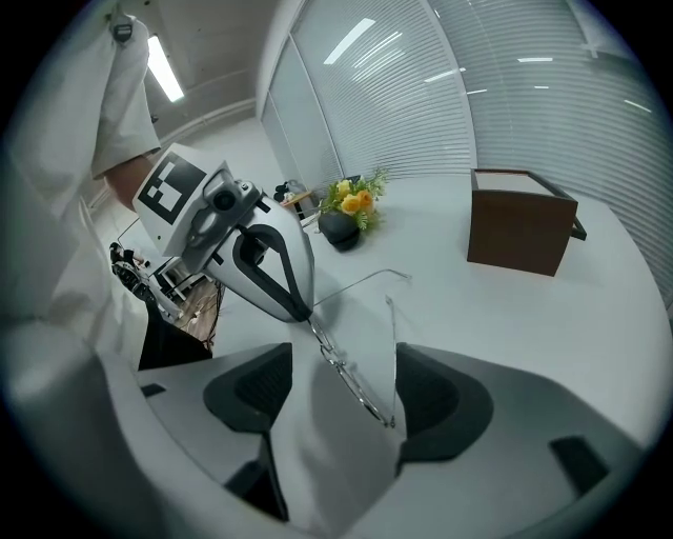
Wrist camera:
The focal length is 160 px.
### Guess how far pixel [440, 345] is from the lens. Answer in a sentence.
The camera is 12.2 cm from pixel [440, 345].

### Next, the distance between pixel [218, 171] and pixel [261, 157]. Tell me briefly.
~360.1 cm

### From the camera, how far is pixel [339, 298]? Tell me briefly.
Close to 21.6 cm.

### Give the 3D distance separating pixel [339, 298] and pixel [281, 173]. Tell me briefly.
353.0 cm or so.

